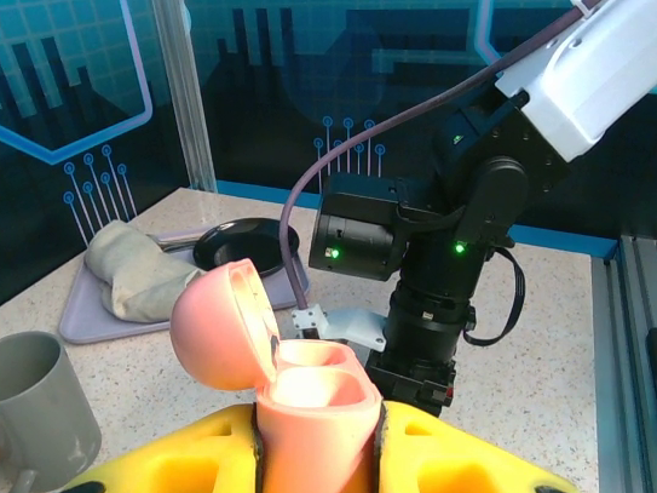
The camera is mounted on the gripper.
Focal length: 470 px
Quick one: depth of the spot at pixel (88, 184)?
713 mm
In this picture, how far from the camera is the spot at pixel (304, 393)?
79 mm
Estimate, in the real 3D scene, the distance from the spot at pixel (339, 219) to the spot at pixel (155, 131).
618 mm
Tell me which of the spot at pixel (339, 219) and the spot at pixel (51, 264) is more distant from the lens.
the spot at pixel (51, 264)
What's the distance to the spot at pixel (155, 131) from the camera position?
823 mm
